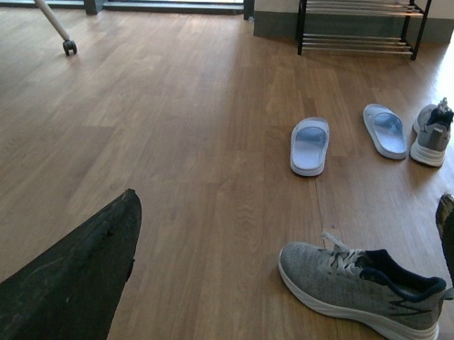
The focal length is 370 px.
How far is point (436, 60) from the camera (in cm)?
149.0
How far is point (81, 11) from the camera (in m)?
2.13
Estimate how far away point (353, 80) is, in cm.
131.7
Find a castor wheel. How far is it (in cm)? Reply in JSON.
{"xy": [68, 46], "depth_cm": 153.8}
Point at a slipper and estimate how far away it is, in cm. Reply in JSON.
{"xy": [311, 135], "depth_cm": 96.8}
